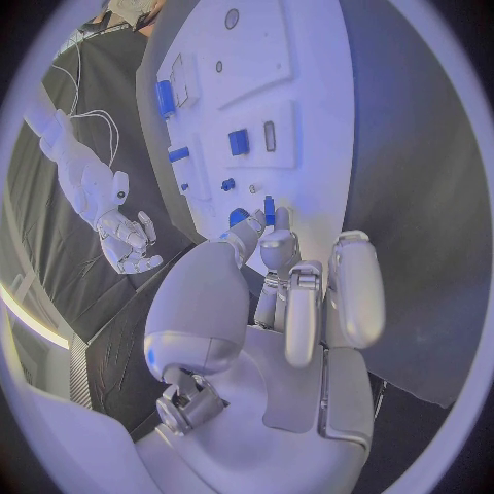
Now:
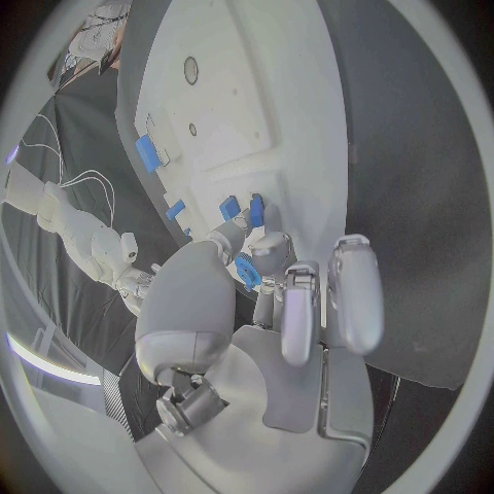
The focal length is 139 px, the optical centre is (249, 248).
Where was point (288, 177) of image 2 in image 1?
[302, 107]
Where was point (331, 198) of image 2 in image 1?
[341, 126]
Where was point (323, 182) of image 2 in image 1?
[334, 111]
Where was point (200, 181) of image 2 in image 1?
[211, 123]
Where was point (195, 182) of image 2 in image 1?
[206, 126]
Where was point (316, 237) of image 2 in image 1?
[324, 171]
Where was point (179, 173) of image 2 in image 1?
[191, 120]
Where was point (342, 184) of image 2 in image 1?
[351, 112]
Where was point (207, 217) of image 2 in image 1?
[210, 167]
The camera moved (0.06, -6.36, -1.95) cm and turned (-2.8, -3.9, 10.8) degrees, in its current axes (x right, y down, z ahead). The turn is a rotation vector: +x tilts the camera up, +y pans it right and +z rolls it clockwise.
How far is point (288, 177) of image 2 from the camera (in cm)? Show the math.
Match in image 1: (302, 107)
Lens distortion: too large to triangulate
Estimated depth ~ 10.3 cm
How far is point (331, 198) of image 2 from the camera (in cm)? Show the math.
Match in image 1: (341, 126)
Lens distortion: too large to triangulate
Estimated depth ~ 9.0 cm
